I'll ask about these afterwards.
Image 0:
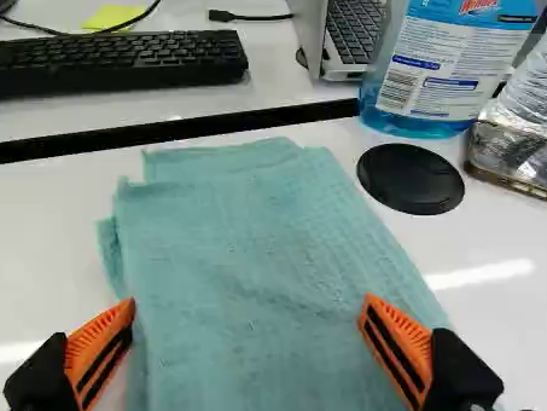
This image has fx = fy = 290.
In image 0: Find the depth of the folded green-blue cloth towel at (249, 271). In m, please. 0.189 m
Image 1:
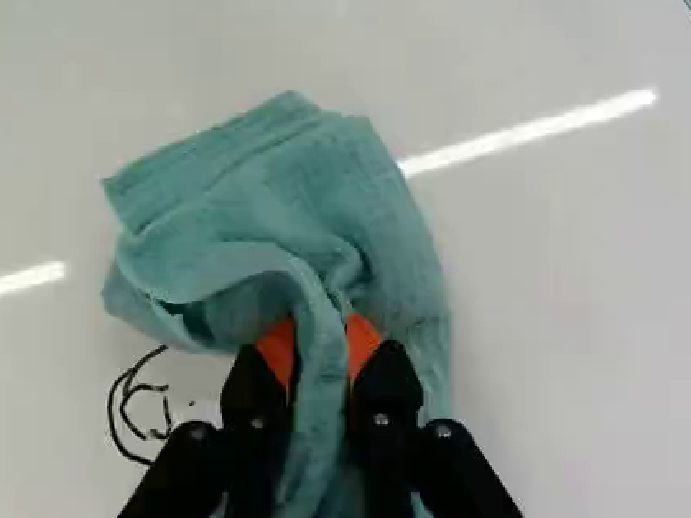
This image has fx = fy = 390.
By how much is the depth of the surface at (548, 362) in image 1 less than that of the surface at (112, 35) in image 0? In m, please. 0.156 m
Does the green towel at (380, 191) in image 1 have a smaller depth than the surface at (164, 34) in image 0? yep
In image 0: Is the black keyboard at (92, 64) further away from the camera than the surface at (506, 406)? yep
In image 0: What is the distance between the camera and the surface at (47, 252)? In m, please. 0.198 m
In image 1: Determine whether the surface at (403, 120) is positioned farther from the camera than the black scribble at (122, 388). yep
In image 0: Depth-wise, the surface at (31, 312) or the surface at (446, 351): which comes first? the surface at (446, 351)
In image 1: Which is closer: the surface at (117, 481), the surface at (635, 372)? the surface at (117, 481)
